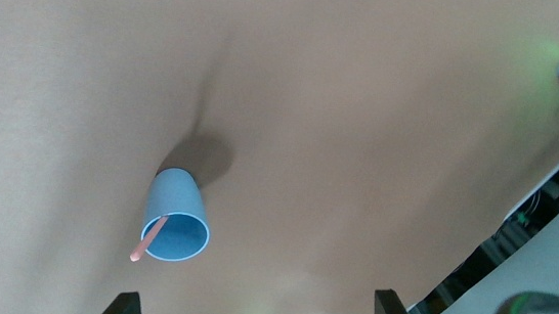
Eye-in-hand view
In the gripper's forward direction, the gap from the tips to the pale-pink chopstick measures 9.0 inches.
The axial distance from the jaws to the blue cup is 11.9 inches.
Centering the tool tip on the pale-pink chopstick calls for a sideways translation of 5.0 inches left.
